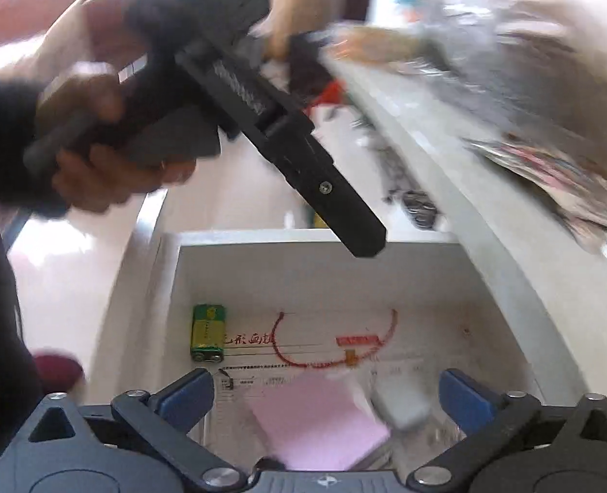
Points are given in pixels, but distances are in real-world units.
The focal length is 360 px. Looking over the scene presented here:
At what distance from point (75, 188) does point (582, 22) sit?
554 mm

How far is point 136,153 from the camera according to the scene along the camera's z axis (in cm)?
16.7

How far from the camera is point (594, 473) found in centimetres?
4.0

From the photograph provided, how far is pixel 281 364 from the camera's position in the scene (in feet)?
0.854

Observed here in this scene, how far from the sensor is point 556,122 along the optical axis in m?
0.353

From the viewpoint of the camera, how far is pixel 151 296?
0.214 metres

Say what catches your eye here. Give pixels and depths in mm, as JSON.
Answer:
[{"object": "open white drawer", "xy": [171, 292], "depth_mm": 220}, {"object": "printed paper liner", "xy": [311, 340], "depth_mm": 282}]

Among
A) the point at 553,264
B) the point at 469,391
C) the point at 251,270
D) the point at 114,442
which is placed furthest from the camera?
the point at 251,270

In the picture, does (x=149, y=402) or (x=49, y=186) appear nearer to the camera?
(x=149, y=402)

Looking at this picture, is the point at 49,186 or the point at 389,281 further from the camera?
the point at 389,281

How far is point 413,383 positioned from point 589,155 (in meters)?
0.313

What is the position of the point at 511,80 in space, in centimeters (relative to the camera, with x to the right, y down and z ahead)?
(24.6, -21.2, 36.0)

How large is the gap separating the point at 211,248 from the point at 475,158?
218 millimetres

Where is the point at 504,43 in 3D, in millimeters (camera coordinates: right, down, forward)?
(227, -247, 332)

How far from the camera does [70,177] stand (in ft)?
0.523

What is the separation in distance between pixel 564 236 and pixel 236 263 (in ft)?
0.769

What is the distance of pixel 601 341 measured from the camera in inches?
5.02

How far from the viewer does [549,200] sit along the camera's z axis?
0.762 feet
